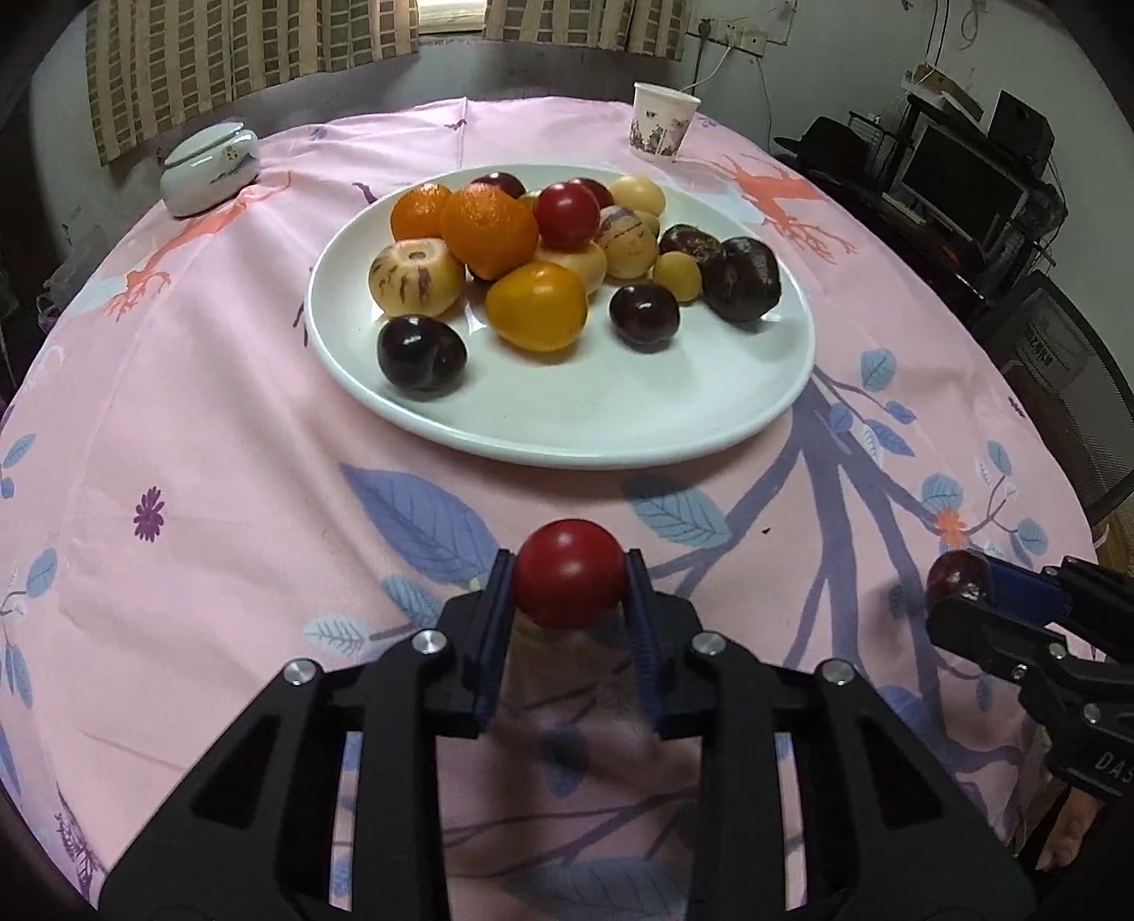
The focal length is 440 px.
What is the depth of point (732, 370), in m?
0.196
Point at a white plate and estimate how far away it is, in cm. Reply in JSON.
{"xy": [604, 407], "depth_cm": 17.7}
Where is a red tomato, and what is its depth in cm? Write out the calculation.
Position in the image: (568, 577)
Endpoints: (513, 574), (624, 574)
Size in pixels = 624 - 513 = 111 px
Real size ~ 2.9 cm
Distance from the camera = focal length * real size / size in pixels = 440 * 2.9 / 111 = 11.5 cm
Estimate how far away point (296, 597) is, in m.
0.123
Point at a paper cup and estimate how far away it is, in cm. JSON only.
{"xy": [663, 113], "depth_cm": 33.5}
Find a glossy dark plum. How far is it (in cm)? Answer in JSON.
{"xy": [423, 353], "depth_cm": 14.7}
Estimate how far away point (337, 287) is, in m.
0.182
